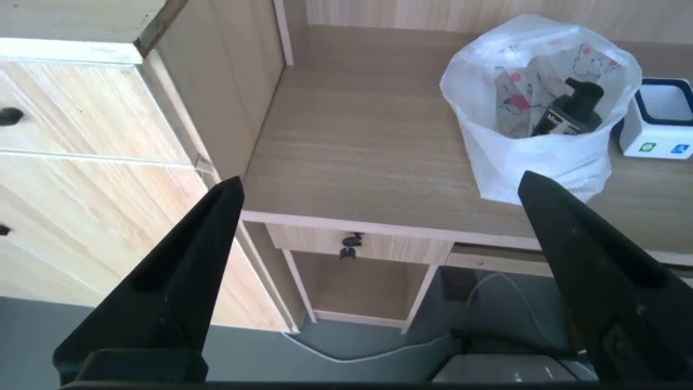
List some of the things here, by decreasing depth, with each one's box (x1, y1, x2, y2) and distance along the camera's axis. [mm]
white plastic bag: [441, 15, 642, 205], 621 mm
wooden drawer cabinet: [0, 155, 207, 304], 571 mm
wooden drawer cabinet: [267, 224, 453, 264], 564 mm
white plastic box: [619, 78, 693, 159], 501 mm
black pump bottle: [532, 78, 604, 136], 447 mm
wooden drawer cabinet: [0, 60, 191, 164], 342 mm

